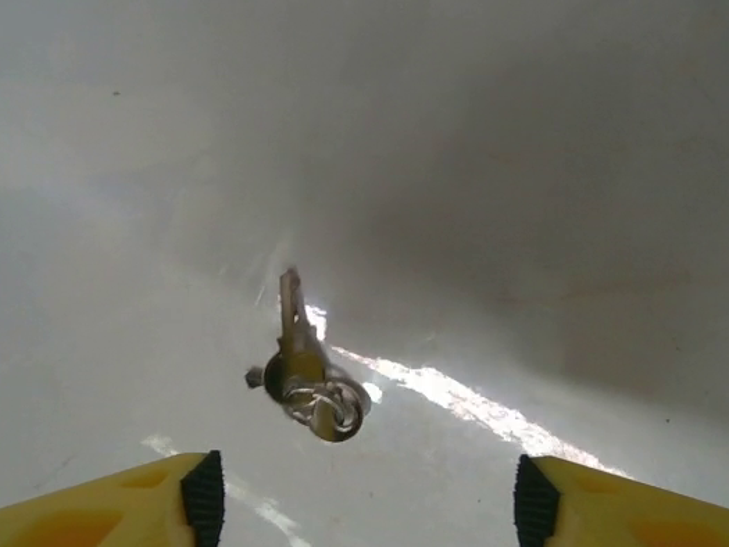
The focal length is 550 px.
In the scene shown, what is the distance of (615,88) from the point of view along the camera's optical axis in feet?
0.306

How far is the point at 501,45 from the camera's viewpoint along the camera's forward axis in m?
0.097

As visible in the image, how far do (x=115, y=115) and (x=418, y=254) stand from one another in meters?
0.075

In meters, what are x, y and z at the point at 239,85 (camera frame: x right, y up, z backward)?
(-0.026, 0.038, -0.112)

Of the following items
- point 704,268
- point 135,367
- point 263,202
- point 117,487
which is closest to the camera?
point 117,487

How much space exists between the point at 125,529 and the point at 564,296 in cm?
8.3

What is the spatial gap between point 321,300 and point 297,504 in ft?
0.186

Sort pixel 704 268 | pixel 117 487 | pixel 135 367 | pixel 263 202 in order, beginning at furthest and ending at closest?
pixel 135 367 → pixel 263 202 → pixel 704 268 → pixel 117 487

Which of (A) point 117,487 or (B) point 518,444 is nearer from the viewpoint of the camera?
(A) point 117,487

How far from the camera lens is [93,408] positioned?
5.88 inches

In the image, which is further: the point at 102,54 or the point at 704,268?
the point at 102,54

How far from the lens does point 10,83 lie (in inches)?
5.04

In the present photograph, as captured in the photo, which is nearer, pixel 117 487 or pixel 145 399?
pixel 117 487

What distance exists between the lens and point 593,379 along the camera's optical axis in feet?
0.354

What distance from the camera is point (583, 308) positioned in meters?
0.105

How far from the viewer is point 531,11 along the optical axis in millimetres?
94

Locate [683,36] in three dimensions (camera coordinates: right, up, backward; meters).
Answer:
(0.052, 0.038, -0.089)

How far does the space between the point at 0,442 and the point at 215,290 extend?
0.323 ft

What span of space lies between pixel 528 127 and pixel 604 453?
68 mm

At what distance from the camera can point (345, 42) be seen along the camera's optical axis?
10.4cm

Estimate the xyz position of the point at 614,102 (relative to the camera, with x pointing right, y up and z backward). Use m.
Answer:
(0.043, 0.029, -0.094)

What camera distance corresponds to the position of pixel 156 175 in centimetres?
12.4

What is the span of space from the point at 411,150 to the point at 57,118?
0.084m
